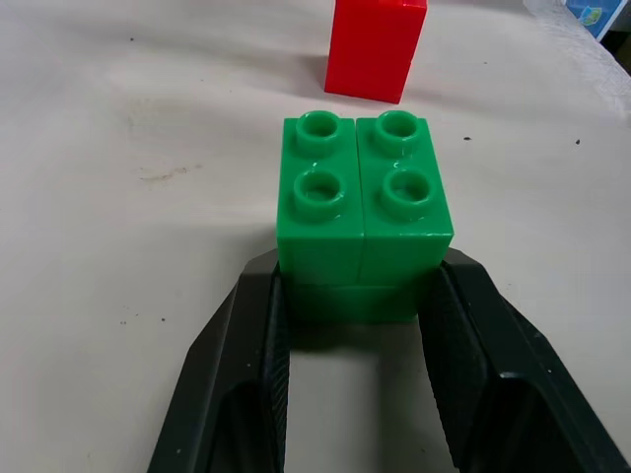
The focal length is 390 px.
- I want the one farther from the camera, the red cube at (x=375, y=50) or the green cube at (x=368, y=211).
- The red cube.
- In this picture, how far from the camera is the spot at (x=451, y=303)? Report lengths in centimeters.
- Approx. 7.5 centimeters.
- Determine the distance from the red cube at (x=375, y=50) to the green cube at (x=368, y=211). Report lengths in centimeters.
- Approx. 9.3 centimeters.
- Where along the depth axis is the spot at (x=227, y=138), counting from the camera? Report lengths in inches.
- Approx. 5.3 inches.
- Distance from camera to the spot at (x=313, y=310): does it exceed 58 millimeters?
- Yes.
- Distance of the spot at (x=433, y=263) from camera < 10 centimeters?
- Yes.
